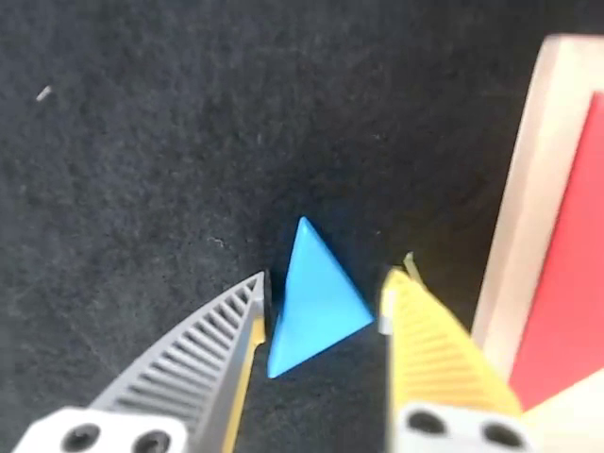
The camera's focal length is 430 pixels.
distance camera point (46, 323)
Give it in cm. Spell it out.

Thirteen centimetres

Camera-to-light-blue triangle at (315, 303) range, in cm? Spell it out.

Eleven centimetres

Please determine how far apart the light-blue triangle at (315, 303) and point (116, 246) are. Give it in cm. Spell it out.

Six centimetres

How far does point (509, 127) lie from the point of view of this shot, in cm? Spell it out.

Ten centimetres

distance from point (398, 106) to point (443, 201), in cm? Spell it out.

Three centimetres

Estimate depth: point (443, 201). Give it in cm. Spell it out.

Eleven centimetres

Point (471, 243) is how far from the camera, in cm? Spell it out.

Twelve centimetres

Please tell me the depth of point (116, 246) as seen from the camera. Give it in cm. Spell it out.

Twelve centimetres

